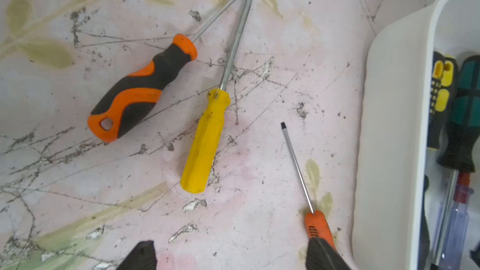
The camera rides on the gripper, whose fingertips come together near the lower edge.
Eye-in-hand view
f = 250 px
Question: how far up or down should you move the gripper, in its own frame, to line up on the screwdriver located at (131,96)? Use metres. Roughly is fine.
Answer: up by 0.03 metres

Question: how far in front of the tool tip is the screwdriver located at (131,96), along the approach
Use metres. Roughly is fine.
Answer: about 0.07 metres

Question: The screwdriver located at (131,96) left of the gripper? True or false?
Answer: true

